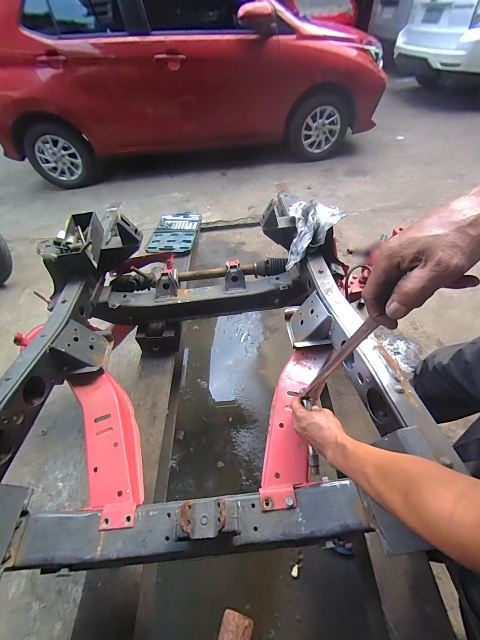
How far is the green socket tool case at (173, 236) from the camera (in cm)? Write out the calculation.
Opposite edges: (145, 251), (200, 215)
True size ≈ 34.4 cm
Size in the image = √((200 − 145)² + (251 − 215)²) = 66 px
Focal length ≈ 280 px
Distance from the camera = focal length × true size / size in the image = 280 × 34.4 / 66 = 145.9 cm
